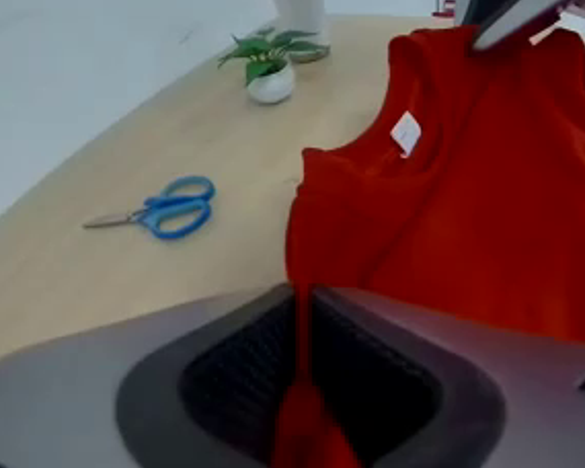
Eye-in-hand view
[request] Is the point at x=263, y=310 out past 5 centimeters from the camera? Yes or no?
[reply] yes
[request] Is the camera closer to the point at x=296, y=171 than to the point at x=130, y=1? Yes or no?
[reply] yes
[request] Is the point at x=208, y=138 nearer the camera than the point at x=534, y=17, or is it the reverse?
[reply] point at x=534, y=17
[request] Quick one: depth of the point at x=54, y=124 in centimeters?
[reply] 36.3
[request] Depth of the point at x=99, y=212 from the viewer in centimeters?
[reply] 31.3
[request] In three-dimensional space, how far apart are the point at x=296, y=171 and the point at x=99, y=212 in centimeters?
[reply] 22.0
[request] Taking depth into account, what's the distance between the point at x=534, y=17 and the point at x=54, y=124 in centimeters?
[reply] 56.3
